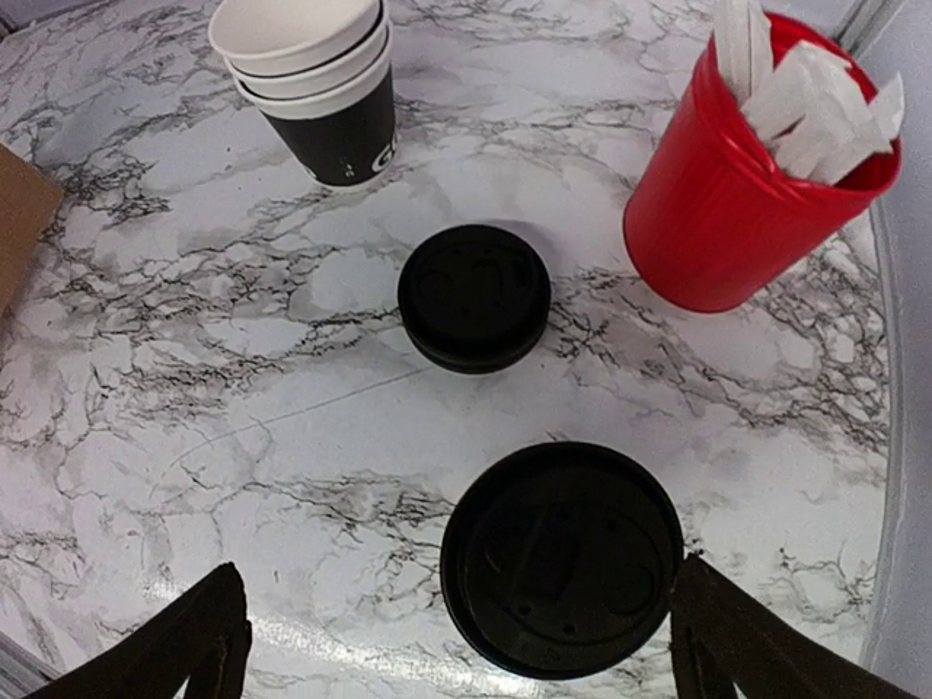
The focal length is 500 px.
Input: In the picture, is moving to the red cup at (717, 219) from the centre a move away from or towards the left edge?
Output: Away from.
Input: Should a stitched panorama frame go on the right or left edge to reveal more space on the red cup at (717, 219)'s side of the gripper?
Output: Right.
